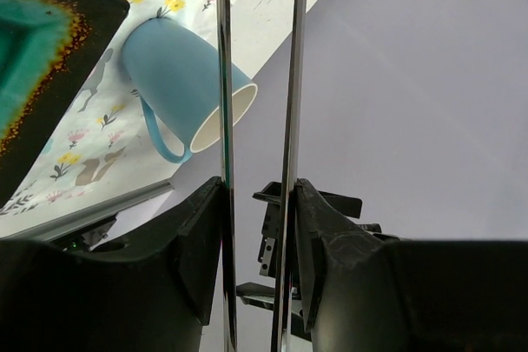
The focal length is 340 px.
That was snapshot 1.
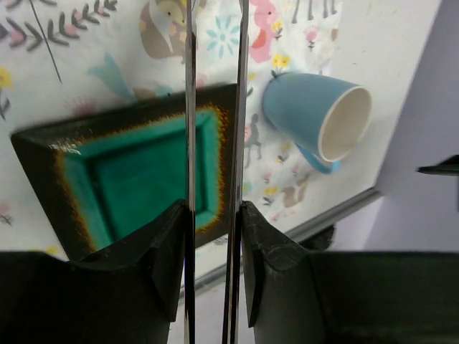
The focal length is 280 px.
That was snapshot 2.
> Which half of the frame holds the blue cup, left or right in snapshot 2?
right
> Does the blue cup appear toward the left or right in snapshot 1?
left
